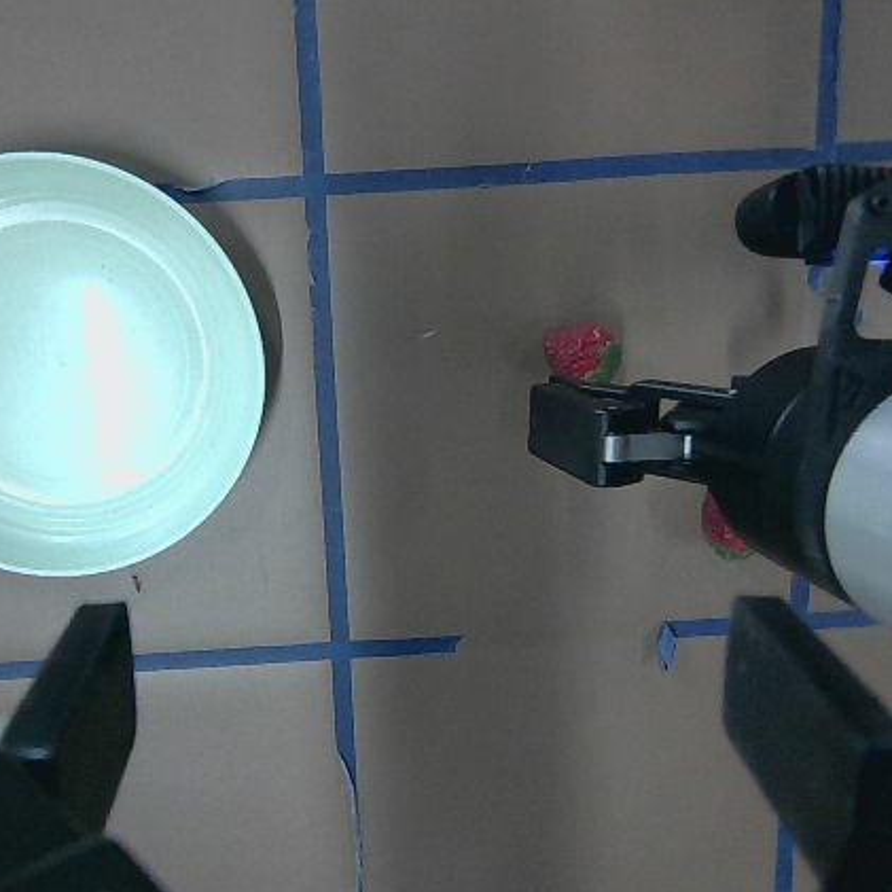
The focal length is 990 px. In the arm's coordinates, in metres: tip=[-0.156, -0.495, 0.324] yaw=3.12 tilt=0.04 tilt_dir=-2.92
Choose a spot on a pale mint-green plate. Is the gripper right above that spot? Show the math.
Pale mint-green plate: pixel (49, 352)
Going straight down, the gripper lands at: (370, 335)
Offset right in the image ≈ -0.153 m
Offset up in the image ≈ -0.004 m
Image right, in the arm's axes = (cos(yaw), sin(yaw)) = (cos(3.12), sin(3.12)) = (-1.000, 0.022)
Image up, in the arm's axes = (-sin(yaw), cos(yaw)) = (-0.022, -1.000)
Move = offset right * image right + offset up * image up = -0.153 * (-1.000, 0.022) + (-0.004) * (-0.022, -1.000) = (0.153, 0.001) m
New position = tip + move = (-0.156, -0.495) + (0.153, 0.001) = (-0.003, -0.494) m
Length of the move = sqrt(0.153^2 + 0.001^2) = 0.153 m
Lined up (within 0.02 m)? 0.153 >= 0.02, so no
